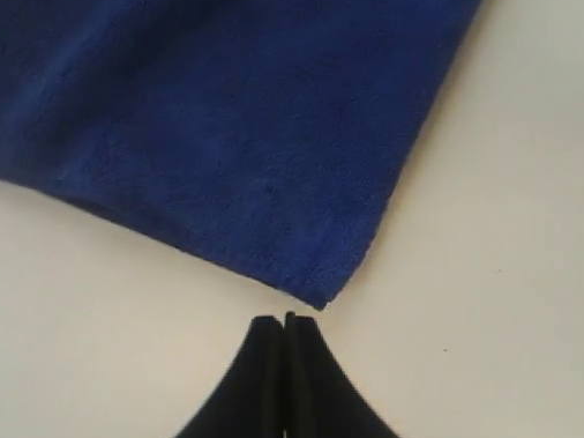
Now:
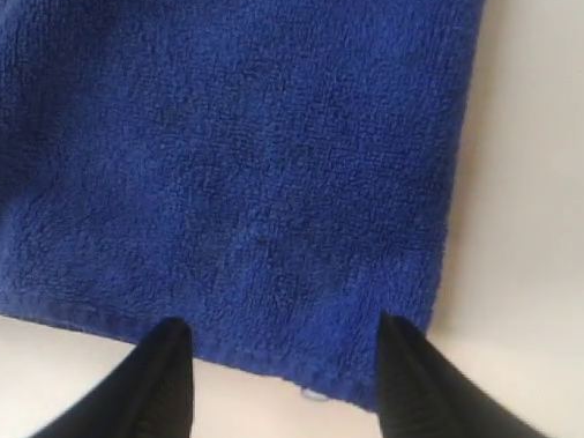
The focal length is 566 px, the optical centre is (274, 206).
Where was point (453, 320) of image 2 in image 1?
[368, 264]
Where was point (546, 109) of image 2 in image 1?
[454, 145]
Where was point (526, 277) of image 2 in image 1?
[418, 246]
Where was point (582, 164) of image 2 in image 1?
[465, 184]
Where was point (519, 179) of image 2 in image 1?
[428, 185]
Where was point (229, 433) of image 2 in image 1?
[199, 315]
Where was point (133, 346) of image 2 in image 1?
on the gripper
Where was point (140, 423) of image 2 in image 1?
on the gripper
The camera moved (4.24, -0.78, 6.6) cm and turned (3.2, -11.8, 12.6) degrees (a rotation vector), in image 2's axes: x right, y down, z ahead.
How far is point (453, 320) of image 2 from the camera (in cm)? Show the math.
In image 1: (368, 264)
Lens distortion: small
With the camera's turn undone = (368, 264) rotated by (-3.2, 11.8, -12.6) degrees = (509, 264)
Shift in x = 509 − 453 = 56 px
Pixels from centre = 509 − 274 = 235 px
Depth = (focal length × move right − pixels from centre × move ahead) / shift = (566 × 4.24 − 235 × 6.6) / 56 = (2399.84 − 1551) / 56 = 848.84 / 56 = 15.2 cm
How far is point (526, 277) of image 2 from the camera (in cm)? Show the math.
In image 1: (418, 246)
Lens distortion: small
With the camera's turn undone = (418, 246) rotated by (-3.2, 11.8, -12.6) degrees = (561, 234)
Shift in y = 234 − 277 = -43 px
Pixels from centre = 234 − 206 = 28 px
Depth = (focal length × move down − pixels from centre × move ahead) / shift = (566 × (-0.78) − 28 × 6.6) / (-43) = (-441.48 − 184.8) / (-43) = -626.28 / (-43) = 14.6 cm
